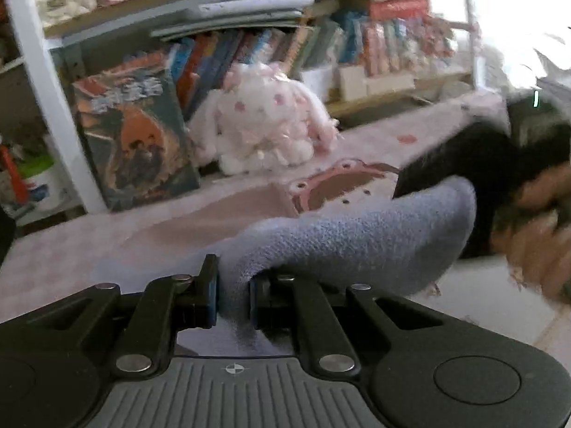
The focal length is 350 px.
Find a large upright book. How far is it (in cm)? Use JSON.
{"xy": [135, 136], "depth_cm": 54.2}
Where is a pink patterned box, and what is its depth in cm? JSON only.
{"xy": [333, 189], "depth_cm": 48.8}
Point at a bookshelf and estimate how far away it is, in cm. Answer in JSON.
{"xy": [16, 11], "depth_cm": 42.6}
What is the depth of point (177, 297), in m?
0.092
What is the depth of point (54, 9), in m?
0.462
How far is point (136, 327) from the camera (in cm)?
7.1
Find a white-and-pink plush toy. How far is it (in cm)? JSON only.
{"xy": [263, 122], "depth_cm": 53.9}
